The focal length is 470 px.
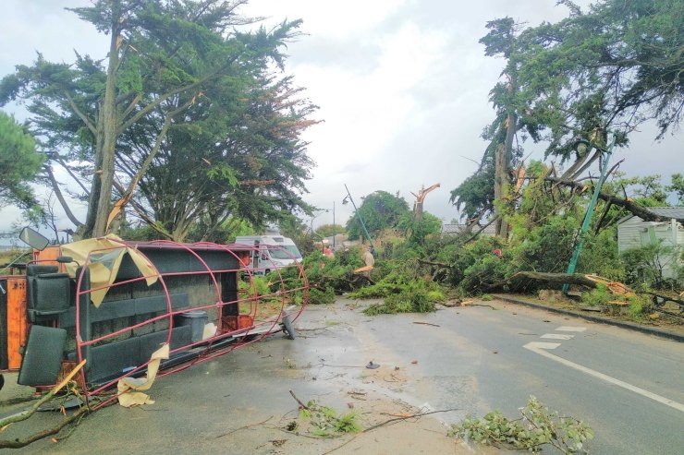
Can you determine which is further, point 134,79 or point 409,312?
point 134,79

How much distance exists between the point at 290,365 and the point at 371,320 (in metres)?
4.68

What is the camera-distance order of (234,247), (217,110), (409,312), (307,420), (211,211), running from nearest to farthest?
1. (307,420)
2. (234,247)
3. (409,312)
4. (217,110)
5. (211,211)

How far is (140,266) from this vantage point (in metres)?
5.73

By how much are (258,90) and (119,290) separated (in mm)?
21122

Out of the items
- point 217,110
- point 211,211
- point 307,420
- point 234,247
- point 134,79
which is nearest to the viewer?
point 307,420

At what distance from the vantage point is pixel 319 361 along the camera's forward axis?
7223 mm

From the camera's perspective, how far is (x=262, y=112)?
83.3 ft

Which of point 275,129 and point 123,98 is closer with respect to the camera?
point 123,98

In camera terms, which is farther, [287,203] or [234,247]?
[287,203]

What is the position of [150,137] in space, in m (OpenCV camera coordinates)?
(-9.09, -4.29, 22.22)

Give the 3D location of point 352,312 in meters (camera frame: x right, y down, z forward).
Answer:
(0.30, 2.36, 13.02)

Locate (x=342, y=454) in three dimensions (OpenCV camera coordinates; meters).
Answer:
(0.00, 1.84, 3.79)

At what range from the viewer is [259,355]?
778 cm

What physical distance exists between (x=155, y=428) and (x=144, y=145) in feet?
66.6

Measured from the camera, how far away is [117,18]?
16.5 m

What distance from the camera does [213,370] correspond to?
6824 millimetres

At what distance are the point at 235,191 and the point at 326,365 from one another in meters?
17.8

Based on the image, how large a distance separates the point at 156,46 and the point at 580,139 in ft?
50.8

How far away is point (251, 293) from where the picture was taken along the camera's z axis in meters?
11.4

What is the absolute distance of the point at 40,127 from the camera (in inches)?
783

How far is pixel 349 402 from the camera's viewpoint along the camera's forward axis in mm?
5082

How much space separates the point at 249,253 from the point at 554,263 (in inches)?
372
